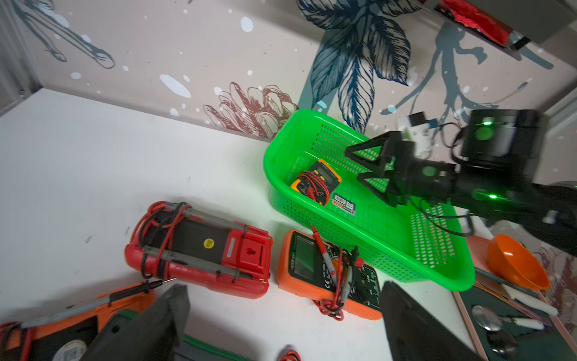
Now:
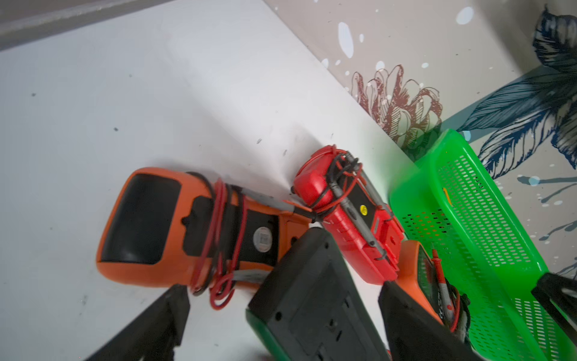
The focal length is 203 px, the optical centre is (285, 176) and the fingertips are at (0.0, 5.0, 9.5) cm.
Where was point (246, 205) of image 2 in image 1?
[31, 337]
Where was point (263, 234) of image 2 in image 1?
[68, 350]
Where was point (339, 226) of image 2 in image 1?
[183, 274]
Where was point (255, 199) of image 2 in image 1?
[47, 322]
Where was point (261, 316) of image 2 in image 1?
out of view
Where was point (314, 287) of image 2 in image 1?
out of view
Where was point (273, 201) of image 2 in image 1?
[71, 310]
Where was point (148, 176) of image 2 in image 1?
out of view
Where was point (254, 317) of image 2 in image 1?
out of view
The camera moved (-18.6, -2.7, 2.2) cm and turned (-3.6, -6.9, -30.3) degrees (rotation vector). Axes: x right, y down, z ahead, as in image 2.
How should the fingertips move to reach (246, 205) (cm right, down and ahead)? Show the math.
Match in image 1: (31, 337)
Lens distortion: small
Without the rotation = (31, 337) rotated by (3.6, 6.9, 30.3) degrees = (56, 180)
Parallax in x = 56 - 246 = -190 px
Pixels from centre = 56 - 285 = -229 px
Depth = (focal length * move right - pixels from centre * move ahead) / parallax = (203 * (-18.6) - (-229) * 2.2) / (-190) = (-3775.8 - (-503.8)) / (-190) = -3272 / (-190) = 17.2 cm
Right of the camera: about -3.3 cm
Down from the camera: about 2.3 cm
Offset = (right, down, depth) - fingertips = (-3.3, 2.3, 17.2) - (0.0, 5.0, 9.5) = (-3.3, -2.7, 7.7) cm
Between the fingers? no
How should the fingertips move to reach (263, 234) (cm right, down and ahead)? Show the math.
Match in image 1: (68, 350)
Lens distortion: small
Without the rotation = (68, 350) rotated by (3.6, 6.9, 30.3) degrees = (75, 205)
Parallax in x = 75 - 263 = -188 px
Pixels from centre = 75 - 285 = -210 px
Depth = (focal length * move right - pixels from centre * move ahead) / parallax = (203 * (-18.6) - (-210) * 2.2) / (-188) = (-3775.8 - (-462)) / (-188) = -3313.8 / (-188) = 17.6 cm
Right of the camera: about -1.9 cm
Down from the camera: about 4.7 cm
Offset = (right, down, depth) - fingertips = (-1.9, 4.7, 17.6) - (0.0, 5.0, 9.5) = (-1.9, -0.3, 8.1) cm
Between the fingers? no
